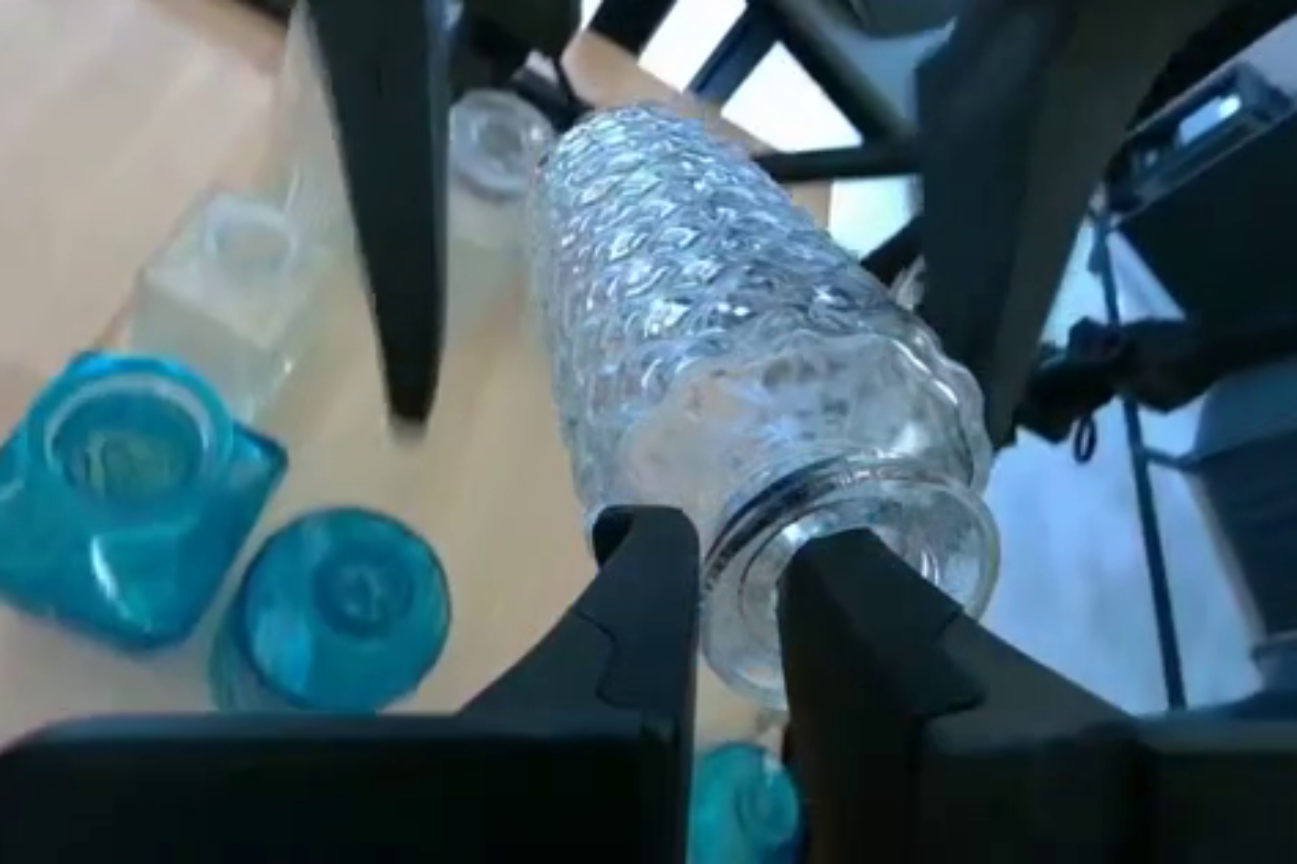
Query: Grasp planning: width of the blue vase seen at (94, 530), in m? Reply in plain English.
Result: Edge to edge, the blue vase seen at (94, 530) spans 0.066m.
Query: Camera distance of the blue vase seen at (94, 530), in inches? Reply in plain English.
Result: The blue vase seen at (94, 530) lies at roughly 8.7in from the camera.
